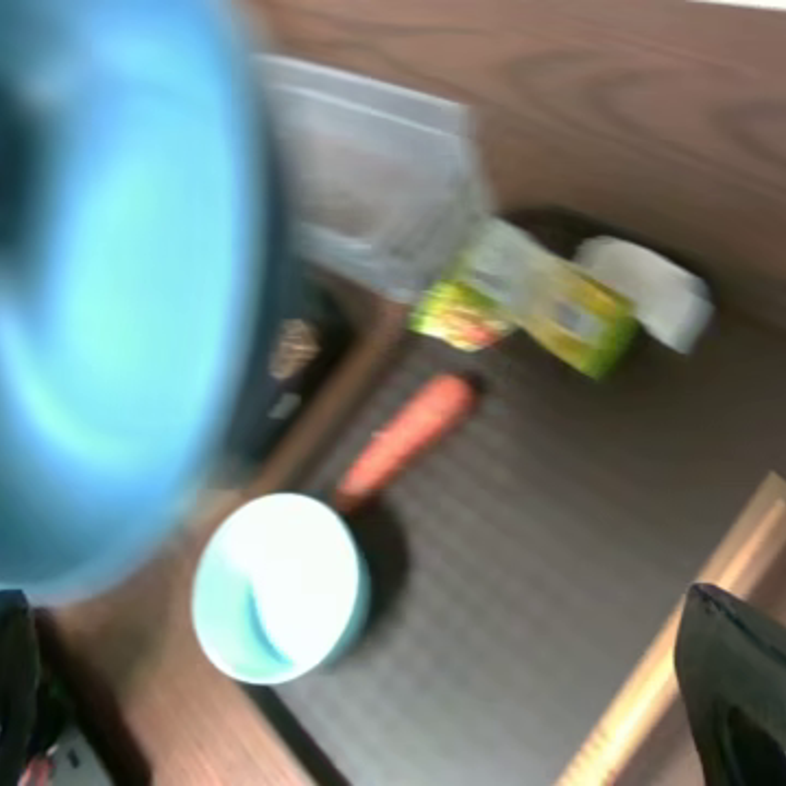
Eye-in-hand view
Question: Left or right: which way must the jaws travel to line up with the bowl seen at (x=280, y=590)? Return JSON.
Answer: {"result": "left"}

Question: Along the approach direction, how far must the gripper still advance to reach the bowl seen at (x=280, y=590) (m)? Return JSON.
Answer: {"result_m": 0.321}

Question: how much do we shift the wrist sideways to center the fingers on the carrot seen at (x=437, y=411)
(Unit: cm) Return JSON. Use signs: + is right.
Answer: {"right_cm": 4.7}

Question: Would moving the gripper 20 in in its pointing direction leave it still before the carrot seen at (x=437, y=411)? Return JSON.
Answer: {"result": false}

